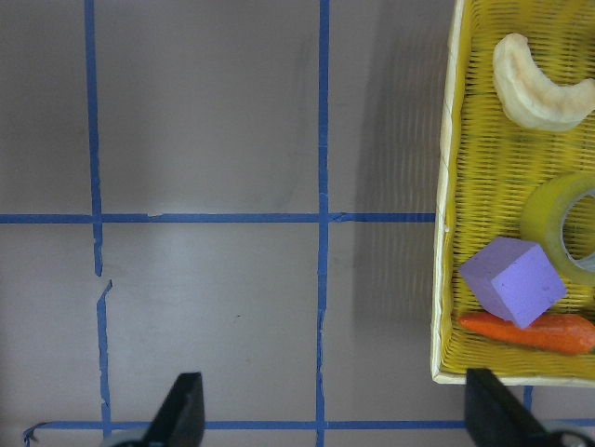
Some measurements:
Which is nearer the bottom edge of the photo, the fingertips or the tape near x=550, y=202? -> The fingertips.
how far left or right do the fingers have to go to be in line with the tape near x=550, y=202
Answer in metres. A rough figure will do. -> Right 0.23 metres.
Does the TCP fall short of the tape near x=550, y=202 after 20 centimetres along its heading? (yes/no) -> Yes.
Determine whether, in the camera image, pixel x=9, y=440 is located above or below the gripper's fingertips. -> Below.
